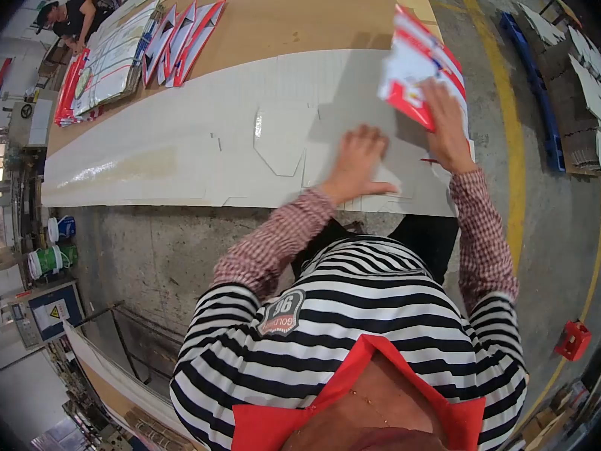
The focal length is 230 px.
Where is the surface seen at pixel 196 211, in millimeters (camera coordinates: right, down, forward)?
(-674, -89, 1392)

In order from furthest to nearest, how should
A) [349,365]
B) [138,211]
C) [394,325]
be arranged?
[138,211]
[394,325]
[349,365]

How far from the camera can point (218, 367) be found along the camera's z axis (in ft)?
0.577

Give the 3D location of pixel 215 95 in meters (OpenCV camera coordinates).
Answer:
(-0.216, -0.333, 0.498)

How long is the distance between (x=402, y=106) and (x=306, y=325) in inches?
12.61

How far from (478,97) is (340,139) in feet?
3.857

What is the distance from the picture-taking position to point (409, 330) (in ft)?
0.613

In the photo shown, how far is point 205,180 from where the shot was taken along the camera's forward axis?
0.528m

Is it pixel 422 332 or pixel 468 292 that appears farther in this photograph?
pixel 468 292

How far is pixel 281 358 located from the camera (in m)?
0.183

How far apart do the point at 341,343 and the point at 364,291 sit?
0.061m

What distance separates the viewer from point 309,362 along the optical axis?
17.6 centimetres

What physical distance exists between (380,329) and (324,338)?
2.11 inches

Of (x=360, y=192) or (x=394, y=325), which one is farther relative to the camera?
(x=360, y=192)

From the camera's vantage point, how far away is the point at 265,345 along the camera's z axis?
199 millimetres

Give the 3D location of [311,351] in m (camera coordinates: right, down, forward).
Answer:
(0.010, 0.112, 0.185)

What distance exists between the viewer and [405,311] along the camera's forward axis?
201 mm

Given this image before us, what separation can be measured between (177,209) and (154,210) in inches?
11.19

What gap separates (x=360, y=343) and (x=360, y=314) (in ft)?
0.098

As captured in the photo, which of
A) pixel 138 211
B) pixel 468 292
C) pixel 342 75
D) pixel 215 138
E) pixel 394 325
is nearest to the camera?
pixel 394 325

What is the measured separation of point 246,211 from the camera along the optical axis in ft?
4.258

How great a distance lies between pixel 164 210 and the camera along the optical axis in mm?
1502

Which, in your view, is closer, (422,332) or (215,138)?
(422,332)
